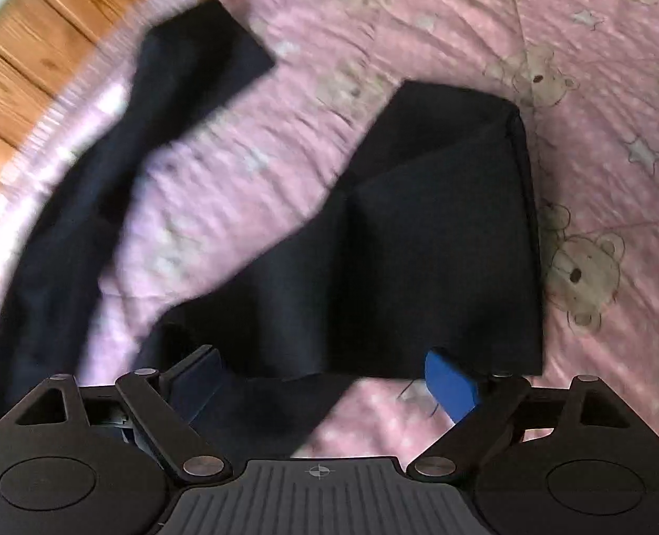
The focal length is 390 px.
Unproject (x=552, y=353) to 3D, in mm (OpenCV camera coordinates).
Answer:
(104, 40, 160)

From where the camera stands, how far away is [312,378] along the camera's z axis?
19.5 cm

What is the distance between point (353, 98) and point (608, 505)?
27.3 centimetres

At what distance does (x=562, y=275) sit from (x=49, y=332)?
0.402m

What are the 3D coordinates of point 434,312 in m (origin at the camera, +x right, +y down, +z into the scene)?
(0.050, 0.021, 0.185)

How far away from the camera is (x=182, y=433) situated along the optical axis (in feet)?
0.219

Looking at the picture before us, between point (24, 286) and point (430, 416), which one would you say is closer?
point (430, 416)

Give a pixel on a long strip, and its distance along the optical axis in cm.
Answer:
(104,184), 33.0 cm

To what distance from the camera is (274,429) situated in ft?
0.635

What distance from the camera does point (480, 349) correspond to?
0.171 m

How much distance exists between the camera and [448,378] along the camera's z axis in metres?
0.109

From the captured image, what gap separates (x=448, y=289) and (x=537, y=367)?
0.058 metres

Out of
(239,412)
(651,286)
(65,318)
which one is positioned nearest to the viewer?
(651,286)

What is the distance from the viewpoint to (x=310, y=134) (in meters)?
0.266

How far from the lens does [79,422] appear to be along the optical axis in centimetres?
6.3

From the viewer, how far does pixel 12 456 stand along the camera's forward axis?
0.047 m

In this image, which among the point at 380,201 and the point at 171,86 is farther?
the point at 171,86

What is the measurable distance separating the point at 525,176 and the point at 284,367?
15.7 cm
